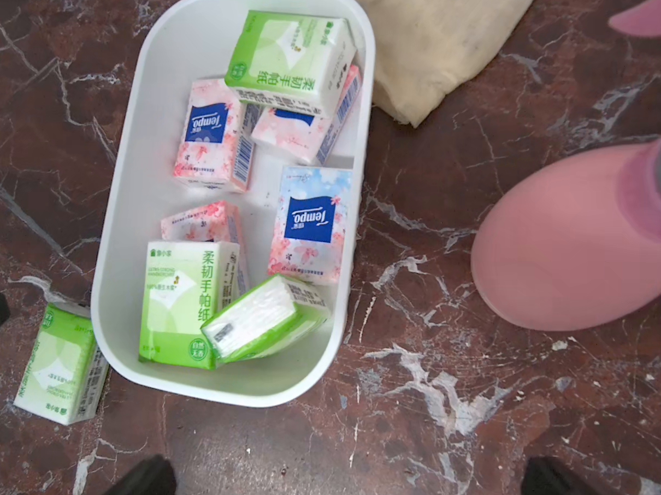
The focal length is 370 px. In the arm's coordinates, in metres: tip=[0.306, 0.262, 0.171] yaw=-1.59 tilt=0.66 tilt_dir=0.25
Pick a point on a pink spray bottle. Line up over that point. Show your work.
Pink spray bottle: pixel (573, 236)
Going straight down, the gripper lands at: (398, 381)
Offset right in the image: about 0.076 m
Offset up in the image: about 0.066 m
Image right, in the arm's axes = (cos(yaw), sin(yaw)) = (cos(-1.59), sin(-1.59)) = (-0.019, -1.000)
Image up, in the arm's axes = (-sin(yaw), cos(yaw)) = (1.000, -0.019)
Move = offset right * image right + offset up * image up = 0.076 * (-0.019, -1.000) + 0.066 * (1.000, -0.019) = (0.065, -0.077) m
Target = tip + move = (0.306, 0.262) + (0.065, -0.077) = (0.371, 0.185) m
Distance to move = sqrt(0.065^2 + (-0.077)^2) = 0.101 m
Lined up before moving (within 0.02 m)? 0.101 >= 0.02, so no
